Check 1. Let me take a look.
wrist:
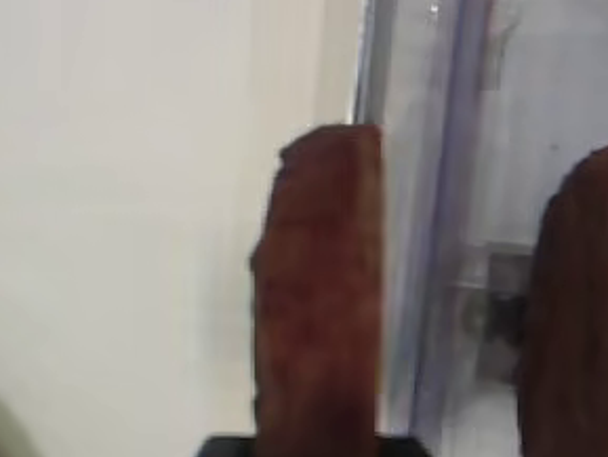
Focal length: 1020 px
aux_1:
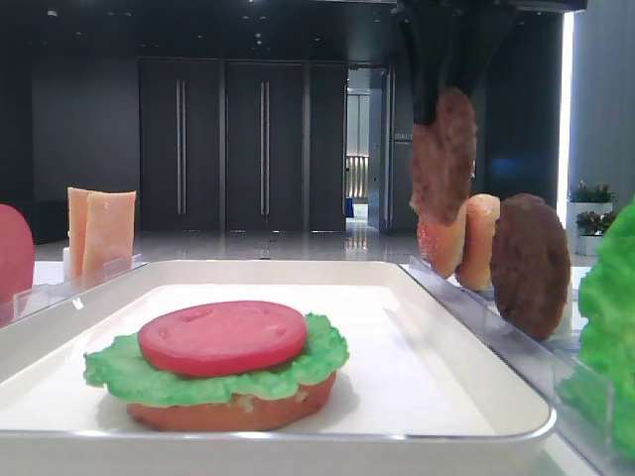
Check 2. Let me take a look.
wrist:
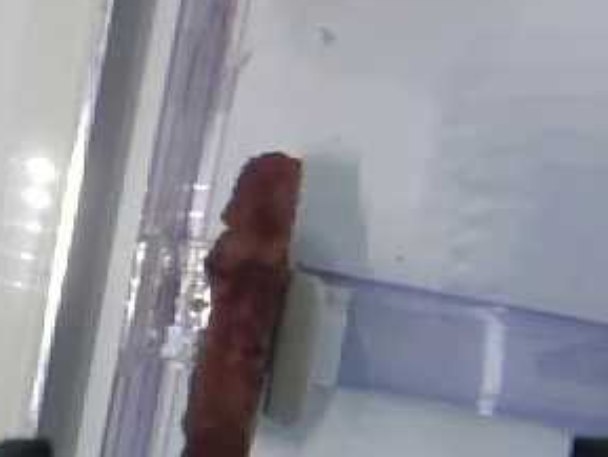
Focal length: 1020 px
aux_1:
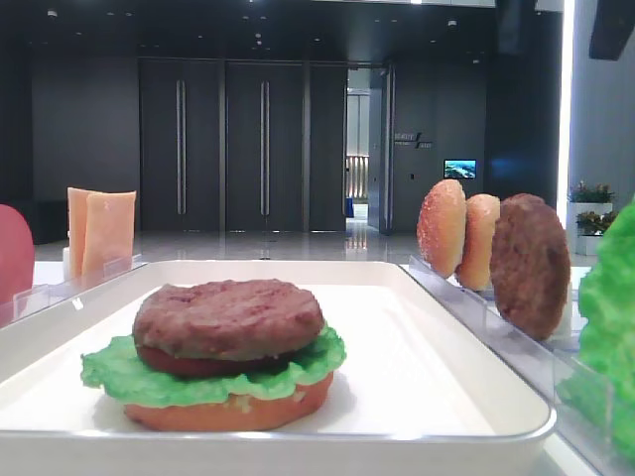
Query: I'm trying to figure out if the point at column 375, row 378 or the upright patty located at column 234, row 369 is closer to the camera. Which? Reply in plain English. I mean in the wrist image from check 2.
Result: I'd say the upright patty located at column 234, row 369.
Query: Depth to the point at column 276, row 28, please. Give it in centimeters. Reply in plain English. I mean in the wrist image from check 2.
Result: It's 30.3 centimetres away.
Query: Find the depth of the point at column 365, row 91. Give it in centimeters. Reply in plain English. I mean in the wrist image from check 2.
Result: Estimated at 30.3 centimetres.
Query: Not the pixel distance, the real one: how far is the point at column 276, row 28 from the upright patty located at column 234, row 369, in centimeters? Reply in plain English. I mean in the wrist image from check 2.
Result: Straight line: 12.7 centimetres.
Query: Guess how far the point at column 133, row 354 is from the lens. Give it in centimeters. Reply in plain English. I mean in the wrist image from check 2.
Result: It's roughly 30.6 centimetres from the lens.
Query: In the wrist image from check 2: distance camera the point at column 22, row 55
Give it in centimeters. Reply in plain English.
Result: Around 30.2 centimetres.
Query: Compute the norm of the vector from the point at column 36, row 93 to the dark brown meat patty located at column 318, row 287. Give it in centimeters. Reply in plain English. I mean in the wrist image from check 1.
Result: Roughly 17.1 centimetres.
